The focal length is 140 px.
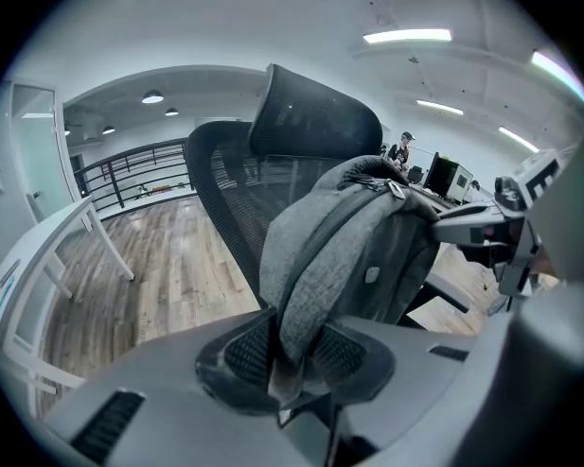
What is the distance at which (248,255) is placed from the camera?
25.0cm

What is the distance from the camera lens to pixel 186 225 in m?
1.57

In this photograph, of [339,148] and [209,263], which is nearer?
[339,148]

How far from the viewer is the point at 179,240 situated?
133.1cm

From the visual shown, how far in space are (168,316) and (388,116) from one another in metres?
6.52

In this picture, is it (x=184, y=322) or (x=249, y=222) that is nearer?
(x=249, y=222)

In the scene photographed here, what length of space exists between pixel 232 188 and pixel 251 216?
0.185 ft

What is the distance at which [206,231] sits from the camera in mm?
1523

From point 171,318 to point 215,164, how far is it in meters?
1.10

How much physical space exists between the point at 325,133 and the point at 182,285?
1306 millimetres

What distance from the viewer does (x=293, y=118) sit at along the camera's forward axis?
7.75 inches

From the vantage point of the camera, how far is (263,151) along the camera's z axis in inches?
8.40

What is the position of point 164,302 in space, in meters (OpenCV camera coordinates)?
(-0.940, 0.509, 0.772)

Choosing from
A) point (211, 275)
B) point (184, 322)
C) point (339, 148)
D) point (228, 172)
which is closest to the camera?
point (228, 172)

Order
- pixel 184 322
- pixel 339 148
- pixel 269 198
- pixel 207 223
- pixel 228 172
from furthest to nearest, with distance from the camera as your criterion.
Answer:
pixel 207 223 → pixel 184 322 → pixel 339 148 → pixel 269 198 → pixel 228 172

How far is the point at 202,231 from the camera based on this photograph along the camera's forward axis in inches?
59.56

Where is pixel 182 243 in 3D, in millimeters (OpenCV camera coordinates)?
(-1175, 102, 1306)

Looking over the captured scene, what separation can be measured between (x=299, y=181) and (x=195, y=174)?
7.43 inches

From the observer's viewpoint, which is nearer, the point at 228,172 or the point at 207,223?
the point at 228,172

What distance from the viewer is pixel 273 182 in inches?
10.03

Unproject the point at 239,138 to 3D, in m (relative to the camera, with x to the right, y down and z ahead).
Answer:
(-0.091, -0.167, 0.216)

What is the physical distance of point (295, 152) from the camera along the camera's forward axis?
25.2 cm

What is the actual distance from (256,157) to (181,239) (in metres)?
1.62
